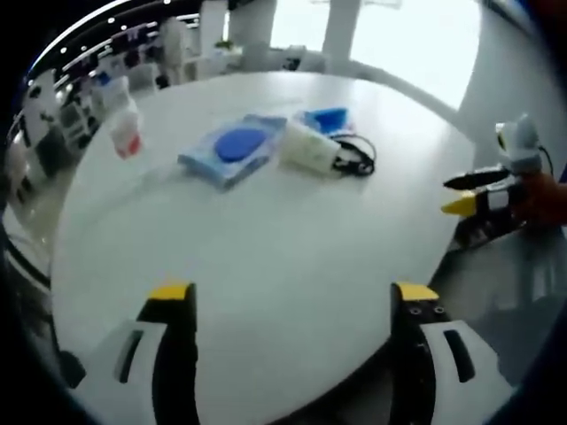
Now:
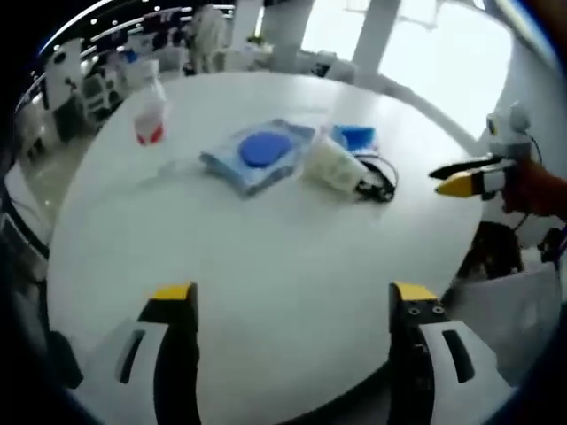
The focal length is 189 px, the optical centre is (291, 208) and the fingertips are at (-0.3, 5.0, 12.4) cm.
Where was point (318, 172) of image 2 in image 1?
[293, 156]
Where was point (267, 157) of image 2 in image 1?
[243, 150]
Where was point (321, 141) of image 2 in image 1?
[293, 128]
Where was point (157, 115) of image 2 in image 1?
[131, 127]
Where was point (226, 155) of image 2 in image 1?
[202, 154]
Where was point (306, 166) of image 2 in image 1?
[281, 153]
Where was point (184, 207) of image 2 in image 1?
[169, 210]
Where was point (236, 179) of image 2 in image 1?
[214, 175]
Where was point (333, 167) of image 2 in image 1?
[307, 150]
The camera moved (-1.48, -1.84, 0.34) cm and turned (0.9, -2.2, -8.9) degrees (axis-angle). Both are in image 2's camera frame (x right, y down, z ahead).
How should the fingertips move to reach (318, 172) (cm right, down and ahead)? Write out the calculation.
Same point in image 1: (293, 156)
Lens distortion: too large to triangulate
Estimated depth: about 27.6 cm
Right of the camera: about 4.1 cm
Down from the camera: about -5.4 cm
From the fingertips = (right, down, depth) - fingertips = (4.1, -5.4, 27.6) - (-0.3, 5.0, 12.4) = (4.4, -10.4, 15.2) cm
Between the fingers? no
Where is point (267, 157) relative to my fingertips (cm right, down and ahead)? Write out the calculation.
Same point in image 1: (243, 150)
Lens distortion: small
With the camera's turn undone = (243, 150) rotated by (-0.9, 2.2, 8.9) degrees = (260, 148)
Parallax in y = 148 - 157 = -9 px, too small to triangulate
Estimated depth: about 29.2 cm
Right of the camera: about -3.7 cm
Down from the camera: about -8.2 cm
From the fingertips = (right, down, depth) - fingertips = (-3.7, -8.2, 29.2) - (-0.3, 5.0, 12.4) = (-3.4, -13.2, 16.8) cm
Between the fingers? no
